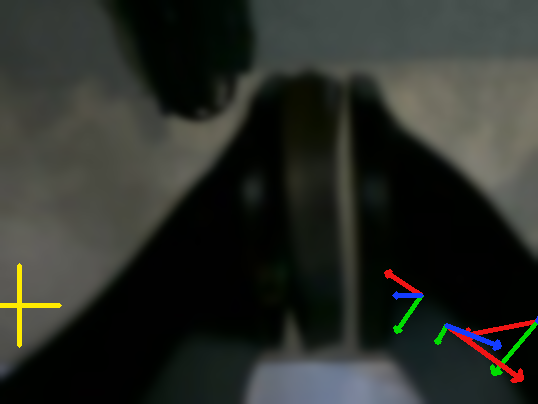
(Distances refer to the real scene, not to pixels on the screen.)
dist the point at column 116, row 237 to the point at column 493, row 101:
0.522 m
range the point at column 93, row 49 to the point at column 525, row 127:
0.483 m
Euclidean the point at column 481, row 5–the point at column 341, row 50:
0.147 m
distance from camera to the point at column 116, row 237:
0.908 m
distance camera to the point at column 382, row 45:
0.656 m
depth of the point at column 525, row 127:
0.718 m
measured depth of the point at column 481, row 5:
0.617 m
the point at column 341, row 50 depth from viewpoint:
0.663 m
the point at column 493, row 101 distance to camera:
0.695 m
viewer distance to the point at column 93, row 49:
0.698 m
